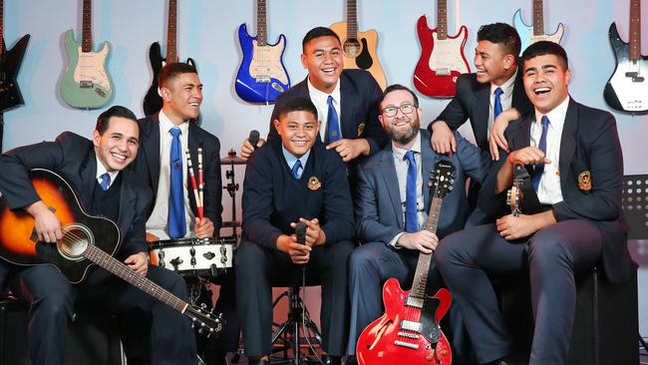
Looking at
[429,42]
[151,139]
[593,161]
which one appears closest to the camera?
[593,161]

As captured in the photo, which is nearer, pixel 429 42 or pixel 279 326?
pixel 279 326

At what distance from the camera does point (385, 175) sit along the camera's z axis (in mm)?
4188

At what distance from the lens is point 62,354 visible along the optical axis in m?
3.42

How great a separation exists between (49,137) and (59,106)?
232 millimetres

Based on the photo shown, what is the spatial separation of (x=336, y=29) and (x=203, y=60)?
96 centimetres

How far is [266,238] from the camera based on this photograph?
3.95 metres

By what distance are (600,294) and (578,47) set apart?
236cm

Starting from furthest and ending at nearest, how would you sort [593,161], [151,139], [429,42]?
[429,42], [151,139], [593,161]

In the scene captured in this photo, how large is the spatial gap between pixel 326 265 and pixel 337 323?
0.30 metres

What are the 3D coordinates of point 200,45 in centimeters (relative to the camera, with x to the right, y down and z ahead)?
(-87, -96, 569)

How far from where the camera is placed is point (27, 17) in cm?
582

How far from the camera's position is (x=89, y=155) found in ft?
12.8

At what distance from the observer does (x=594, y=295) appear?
352 cm

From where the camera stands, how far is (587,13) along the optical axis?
17.7 feet

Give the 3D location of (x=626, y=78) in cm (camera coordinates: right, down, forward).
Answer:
(194, -67, 518)

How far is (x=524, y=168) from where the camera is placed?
3.65 meters

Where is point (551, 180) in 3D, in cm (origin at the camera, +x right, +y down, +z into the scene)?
(105, -1, 372)

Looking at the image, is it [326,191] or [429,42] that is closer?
[326,191]

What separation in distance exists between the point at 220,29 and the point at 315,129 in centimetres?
183

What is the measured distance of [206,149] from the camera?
4.63 m

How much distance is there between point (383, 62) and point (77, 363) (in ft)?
9.55

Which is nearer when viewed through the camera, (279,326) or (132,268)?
(132,268)
